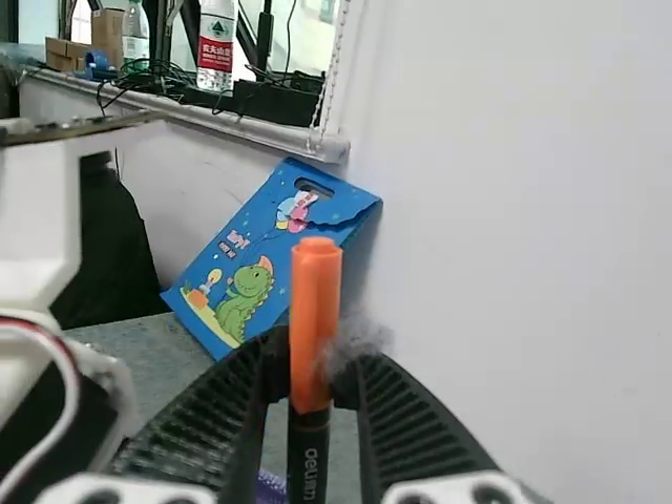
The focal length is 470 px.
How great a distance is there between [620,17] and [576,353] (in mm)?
281

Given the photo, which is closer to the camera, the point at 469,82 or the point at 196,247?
the point at 469,82

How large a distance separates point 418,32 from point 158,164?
0.591 metres

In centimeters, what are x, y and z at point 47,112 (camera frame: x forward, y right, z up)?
(132.2, -83.2, 39.0)

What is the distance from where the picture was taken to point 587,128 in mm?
401

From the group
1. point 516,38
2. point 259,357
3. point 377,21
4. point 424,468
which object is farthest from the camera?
point 377,21

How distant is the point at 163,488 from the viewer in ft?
0.233

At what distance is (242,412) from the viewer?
0.314ft

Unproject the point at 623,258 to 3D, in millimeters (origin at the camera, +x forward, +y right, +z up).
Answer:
(390, 227, -5)

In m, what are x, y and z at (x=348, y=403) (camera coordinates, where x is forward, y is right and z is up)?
(0.115, 0.000, -0.037)

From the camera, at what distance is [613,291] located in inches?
15.65

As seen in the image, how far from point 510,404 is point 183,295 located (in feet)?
1.346

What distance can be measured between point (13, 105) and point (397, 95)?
157.2 centimetres

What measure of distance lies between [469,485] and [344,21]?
594mm

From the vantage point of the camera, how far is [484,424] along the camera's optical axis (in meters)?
0.493

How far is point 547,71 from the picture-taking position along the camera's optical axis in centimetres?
42.0

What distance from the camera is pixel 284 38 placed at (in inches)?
40.82

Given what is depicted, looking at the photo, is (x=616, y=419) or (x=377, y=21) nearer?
(x=616, y=419)

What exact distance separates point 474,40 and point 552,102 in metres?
0.105

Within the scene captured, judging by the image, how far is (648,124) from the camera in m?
0.369

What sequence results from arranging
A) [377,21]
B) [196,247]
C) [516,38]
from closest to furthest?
[516,38] < [377,21] < [196,247]

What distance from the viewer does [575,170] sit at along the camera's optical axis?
410 mm

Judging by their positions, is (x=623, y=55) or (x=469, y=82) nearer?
(x=623, y=55)
